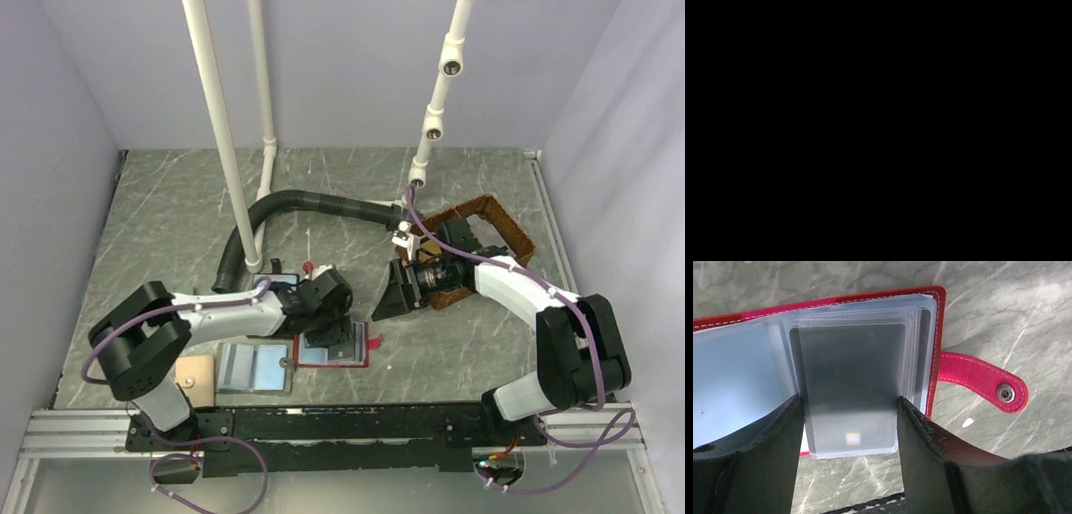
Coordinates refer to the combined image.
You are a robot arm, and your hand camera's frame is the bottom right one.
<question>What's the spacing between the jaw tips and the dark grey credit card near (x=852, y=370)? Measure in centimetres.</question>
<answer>Approximately 2.5cm.</answer>
